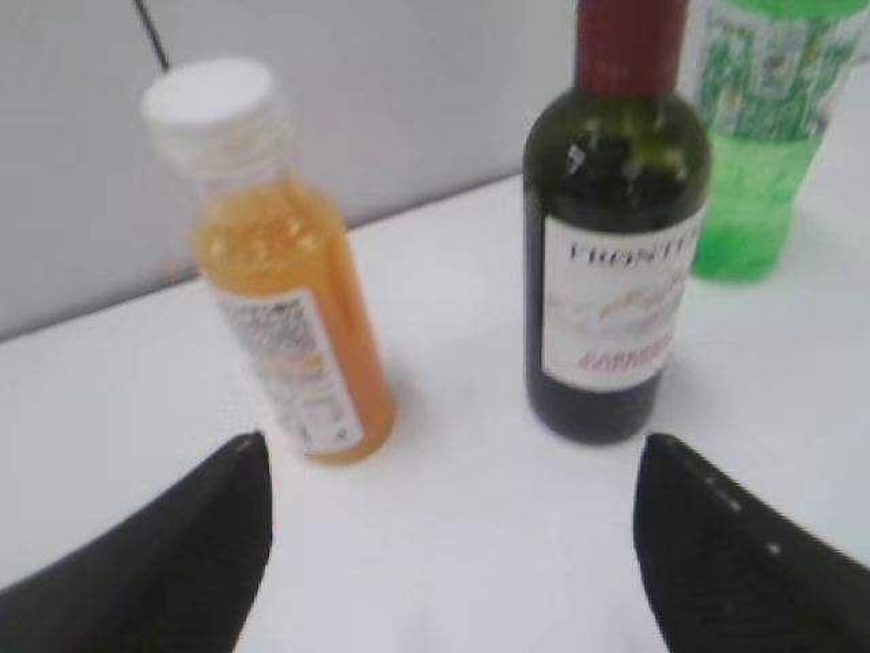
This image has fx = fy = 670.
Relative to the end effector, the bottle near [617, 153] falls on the right.
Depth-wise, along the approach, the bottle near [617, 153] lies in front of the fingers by 0.103 metres.
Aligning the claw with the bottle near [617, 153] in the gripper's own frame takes 0.051 metres right and 0.046 metres up.
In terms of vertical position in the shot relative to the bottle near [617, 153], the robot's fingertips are further down.
